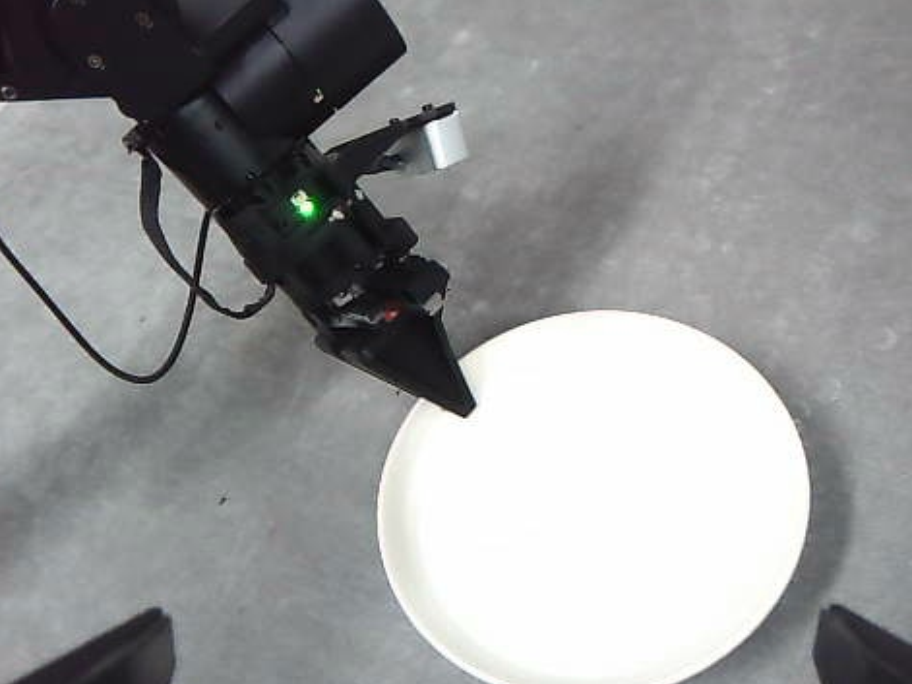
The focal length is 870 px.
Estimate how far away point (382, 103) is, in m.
0.672
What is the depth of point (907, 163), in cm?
51.9
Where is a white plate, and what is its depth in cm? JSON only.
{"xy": [587, 535], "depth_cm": 44.0}
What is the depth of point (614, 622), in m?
0.412
